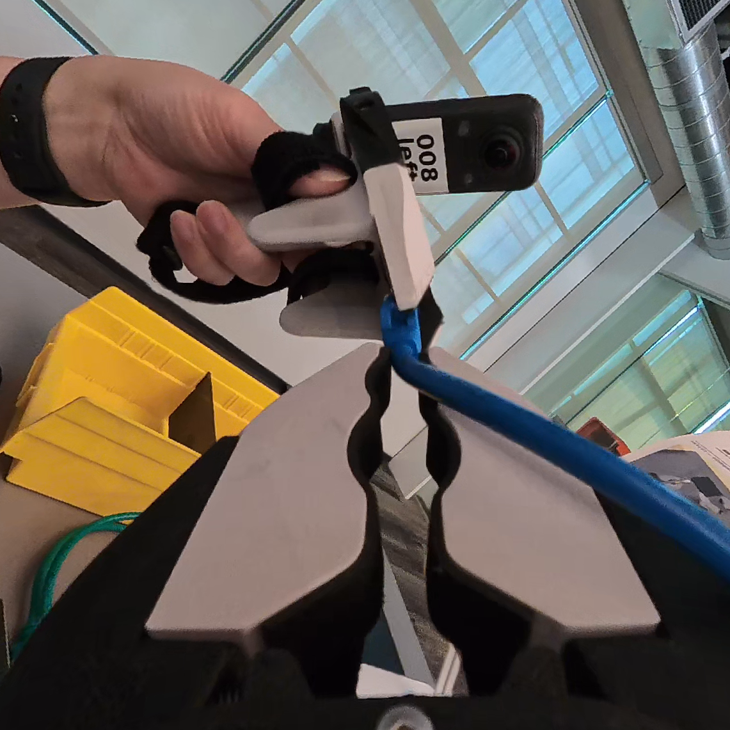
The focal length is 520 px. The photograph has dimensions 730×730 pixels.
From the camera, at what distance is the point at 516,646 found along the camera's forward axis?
0.064 m

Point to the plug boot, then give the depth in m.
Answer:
[401,327], 0.150 m

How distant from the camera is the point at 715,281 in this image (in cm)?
307.2

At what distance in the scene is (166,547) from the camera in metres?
0.077

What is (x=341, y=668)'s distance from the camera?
1.483 feet

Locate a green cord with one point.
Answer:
(43, 582)

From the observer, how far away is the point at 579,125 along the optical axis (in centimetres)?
323.2

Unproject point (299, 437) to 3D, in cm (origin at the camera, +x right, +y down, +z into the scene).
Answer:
(-1.1, 1.4, 9.7)

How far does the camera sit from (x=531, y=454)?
0.290 ft

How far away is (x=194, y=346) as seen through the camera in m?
0.613

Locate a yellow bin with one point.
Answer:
(117, 403)

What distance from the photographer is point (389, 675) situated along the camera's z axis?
0.570 meters
